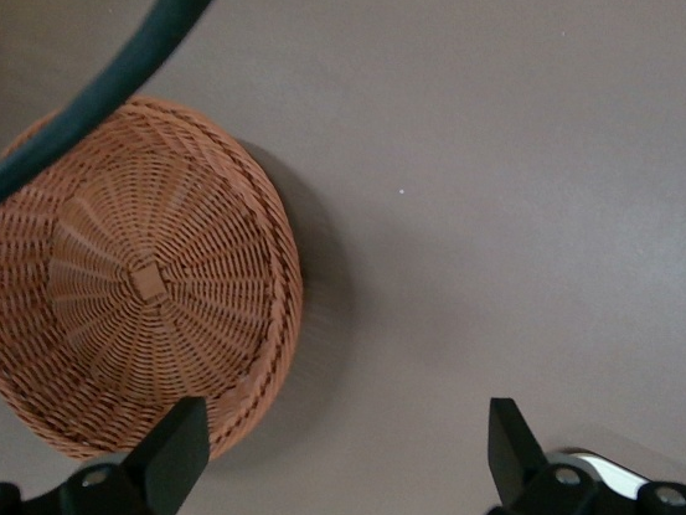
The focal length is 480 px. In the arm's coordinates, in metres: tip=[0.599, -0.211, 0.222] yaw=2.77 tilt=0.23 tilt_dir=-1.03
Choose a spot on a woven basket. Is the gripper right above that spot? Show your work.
Woven basket: pixel (145, 281)
Where the gripper would land: (422, 307)
Error right in the image ≈ -0.236 m
Error up in the image ≈ 0.022 m
Image right, in the arm's axes = (cos(yaw), sin(yaw)) = (cos(2.77), sin(2.77)) = (-0.932, 0.363)
Image up, in the arm's axes = (-sin(yaw), cos(yaw)) = (-0.363, -0.932)
Move = error right × image right + error up × image up = -0.236 × (-0.932, 0.363) + 0.022 × (-0.363, -0.932) = (0.212, -0.106) m
New position = tip + move = (0.599, -0.211) + (0.212, -0.106) = (0.811, -0.317) m
Distance to move = √(0.212² + (-0.106)²) = 0.237 m
Lined up (within 0.02 m)? 0.237 ≥ 0.02, so no
